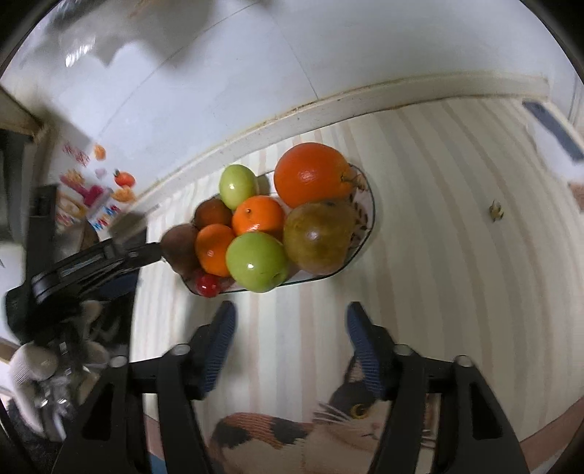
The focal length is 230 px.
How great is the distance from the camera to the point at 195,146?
1.192 feet

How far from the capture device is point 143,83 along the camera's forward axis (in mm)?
220

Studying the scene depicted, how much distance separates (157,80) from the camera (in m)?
0.224

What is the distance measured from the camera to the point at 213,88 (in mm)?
262

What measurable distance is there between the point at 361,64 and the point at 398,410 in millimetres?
370

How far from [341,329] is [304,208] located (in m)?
0.120

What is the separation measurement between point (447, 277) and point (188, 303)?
33.2 centimetres

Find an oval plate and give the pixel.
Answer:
(369,219)

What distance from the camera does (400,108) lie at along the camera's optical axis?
0.904 feet

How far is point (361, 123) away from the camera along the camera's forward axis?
296mm

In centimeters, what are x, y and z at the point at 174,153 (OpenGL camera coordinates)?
(-22.5, 18.3, -36.8)

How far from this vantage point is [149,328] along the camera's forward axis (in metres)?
0.326

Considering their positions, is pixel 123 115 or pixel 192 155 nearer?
pixel 123 115

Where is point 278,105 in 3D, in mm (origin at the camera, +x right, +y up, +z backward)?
(-19, 224, -306)

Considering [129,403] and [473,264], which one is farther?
[473,264]

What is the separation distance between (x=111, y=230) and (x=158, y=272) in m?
0.392

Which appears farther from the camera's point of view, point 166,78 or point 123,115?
point 123,115

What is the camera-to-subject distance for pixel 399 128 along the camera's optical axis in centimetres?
26.3
